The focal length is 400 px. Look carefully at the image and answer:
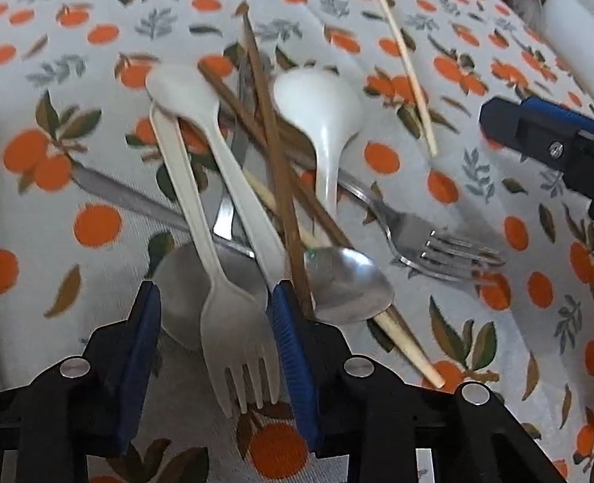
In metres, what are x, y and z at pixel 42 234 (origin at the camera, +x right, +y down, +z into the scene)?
(-0.106, -0.001, 0.143)

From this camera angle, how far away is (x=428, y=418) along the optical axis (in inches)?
2.85

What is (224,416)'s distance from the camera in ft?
0.437

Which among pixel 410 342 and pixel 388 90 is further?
pixel 388 90

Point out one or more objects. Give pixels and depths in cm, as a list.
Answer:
- big white ladle spoon (319, 117): 18.2 cm
- metal spoon (348, 284): 14.9 cm
- metal knife (142, 204): 16.1 cm
- white plastic spoon (187, 97): 17.7 cm
- white plastic fork (241, 342): 13.1 cm

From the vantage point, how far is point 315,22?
24.9 centimetres

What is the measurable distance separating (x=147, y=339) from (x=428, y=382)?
0.119m

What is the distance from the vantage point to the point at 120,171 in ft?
0.541

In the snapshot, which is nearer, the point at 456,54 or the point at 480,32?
the point at 456,54

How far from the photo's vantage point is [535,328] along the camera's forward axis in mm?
181

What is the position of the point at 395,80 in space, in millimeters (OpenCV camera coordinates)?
(68, -101, 238)

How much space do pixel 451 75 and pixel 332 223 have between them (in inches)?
6.88

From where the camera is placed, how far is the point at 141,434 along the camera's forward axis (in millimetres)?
123

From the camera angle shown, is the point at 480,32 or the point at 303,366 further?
the point at 480,32

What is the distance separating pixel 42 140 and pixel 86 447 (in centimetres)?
16.0

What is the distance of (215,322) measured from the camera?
0.425 feet

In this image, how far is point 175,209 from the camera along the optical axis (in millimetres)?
164

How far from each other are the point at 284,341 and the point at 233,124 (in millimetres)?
125
